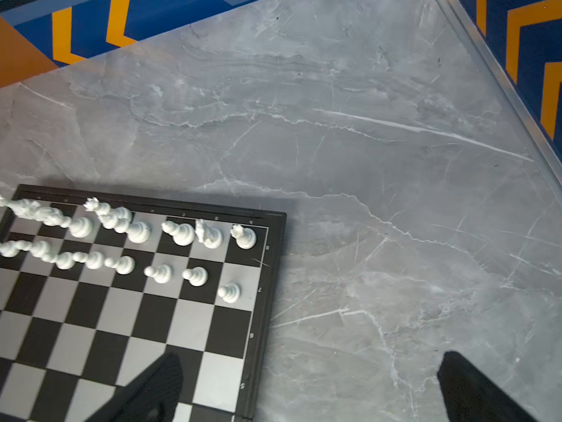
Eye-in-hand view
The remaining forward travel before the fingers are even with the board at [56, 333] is 4.5 inches.
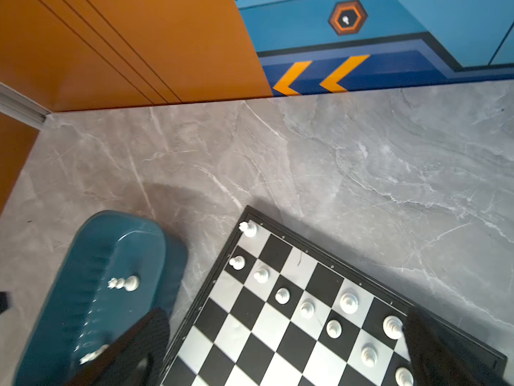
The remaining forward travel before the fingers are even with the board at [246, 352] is 4.3 inches.
